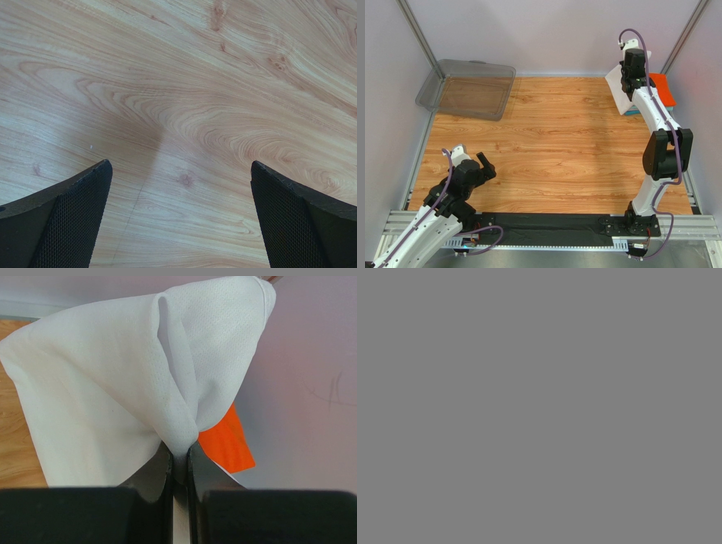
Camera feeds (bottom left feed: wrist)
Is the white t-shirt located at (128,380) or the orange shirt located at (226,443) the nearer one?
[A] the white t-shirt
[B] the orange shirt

[A] the white t-shirt

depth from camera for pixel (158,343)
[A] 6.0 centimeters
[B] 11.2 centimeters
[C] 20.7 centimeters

[B] 11.2 centimeters

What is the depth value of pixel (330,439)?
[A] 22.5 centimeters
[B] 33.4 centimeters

[B] 33.4 centimeters

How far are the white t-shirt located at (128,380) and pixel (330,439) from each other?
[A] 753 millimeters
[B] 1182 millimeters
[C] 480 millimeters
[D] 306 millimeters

[D] 306 millimeters

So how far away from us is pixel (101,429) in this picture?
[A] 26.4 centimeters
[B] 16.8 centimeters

[B] 16.8 centimeters

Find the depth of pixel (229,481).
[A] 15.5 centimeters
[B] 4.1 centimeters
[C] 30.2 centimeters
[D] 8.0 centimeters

[D] 8.0 centimeters

